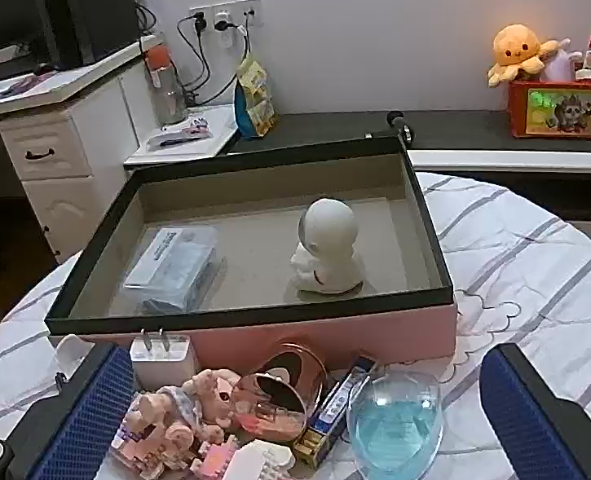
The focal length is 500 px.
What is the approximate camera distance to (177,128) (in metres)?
1.512

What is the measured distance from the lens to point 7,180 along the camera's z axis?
2.126m

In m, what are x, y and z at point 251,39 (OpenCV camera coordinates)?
(-0.139, -0.623, 1.478)

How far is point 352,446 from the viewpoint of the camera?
27.4 cm

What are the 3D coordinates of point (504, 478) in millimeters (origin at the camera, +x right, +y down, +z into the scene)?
(111, 130, 233)

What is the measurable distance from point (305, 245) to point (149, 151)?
46.07 inches

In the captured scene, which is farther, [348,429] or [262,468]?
[348,429]

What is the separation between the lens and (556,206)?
1125 millimetres

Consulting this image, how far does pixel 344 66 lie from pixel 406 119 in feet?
0.824

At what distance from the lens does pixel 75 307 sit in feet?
1.189

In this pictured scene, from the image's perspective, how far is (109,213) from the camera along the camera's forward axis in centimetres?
44.2

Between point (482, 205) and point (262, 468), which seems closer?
point (262, 468)

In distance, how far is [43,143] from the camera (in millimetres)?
1234

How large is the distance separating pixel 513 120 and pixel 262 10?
80.3 cm

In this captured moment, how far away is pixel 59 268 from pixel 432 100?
1246 mm

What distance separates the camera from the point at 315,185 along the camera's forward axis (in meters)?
0.503

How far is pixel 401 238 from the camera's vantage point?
42.8 centimetres

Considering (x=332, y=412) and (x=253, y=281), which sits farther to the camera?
(x=253, y=281)

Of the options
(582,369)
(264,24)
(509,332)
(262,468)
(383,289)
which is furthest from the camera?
(264,24)

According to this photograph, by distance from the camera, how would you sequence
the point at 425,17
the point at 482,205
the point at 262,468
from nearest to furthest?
the point at 262,468, the point at 482,205, the point at 425,17

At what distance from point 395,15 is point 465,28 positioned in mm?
204

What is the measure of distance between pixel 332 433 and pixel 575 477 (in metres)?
0.219

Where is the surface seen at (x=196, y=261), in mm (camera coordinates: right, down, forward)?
(-81, 18, 407)
